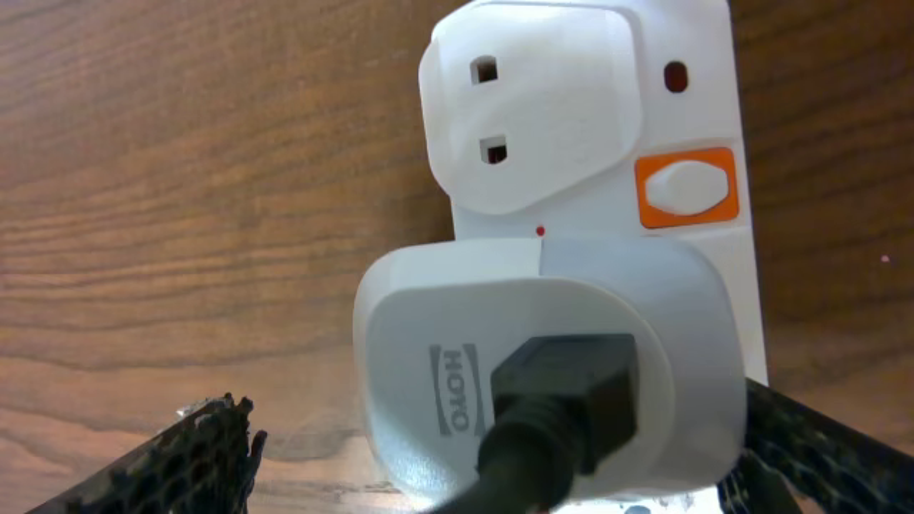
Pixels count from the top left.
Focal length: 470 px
Shift the hand to face the orange switch at [686, 189]: how much over and up or down (centimeters)?
=> right 4.9 centimeters and up 4.3 centimeters
Across and up/down, how far is the white plug at [429, 330] from where the TCP is pointing (centimeters)?
=> left 0.4 centimeters and up 2.5 centimeters
fingertips to the orange switch at [686, 189], forward component along the gripper's pointing direction only (centimeters)?
=> about 2.3 centimeters
